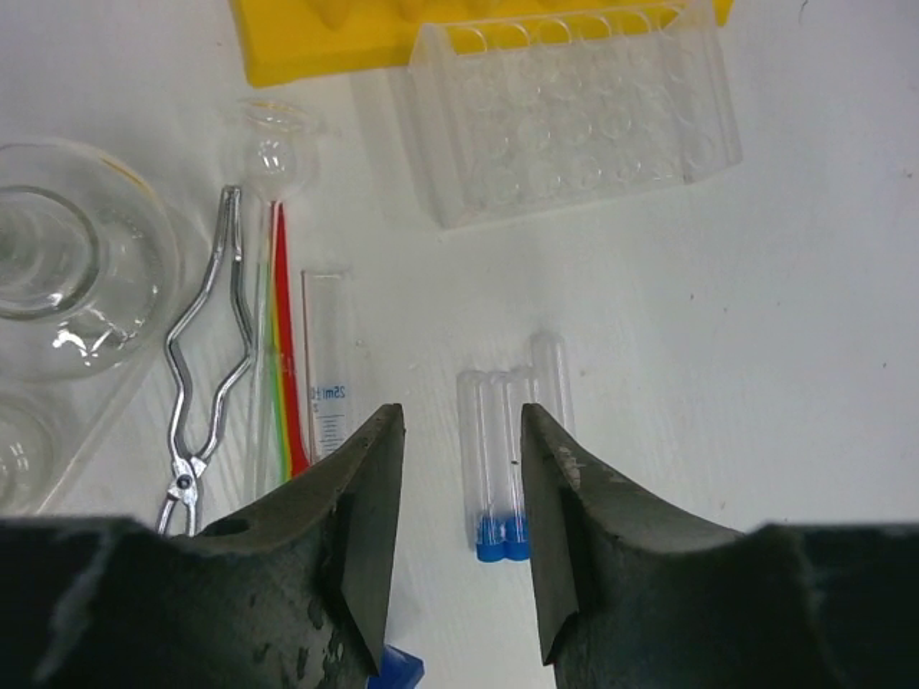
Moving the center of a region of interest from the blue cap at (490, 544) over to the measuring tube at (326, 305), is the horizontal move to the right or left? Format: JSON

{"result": "left"}

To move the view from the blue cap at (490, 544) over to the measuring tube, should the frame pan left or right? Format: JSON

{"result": "left"}

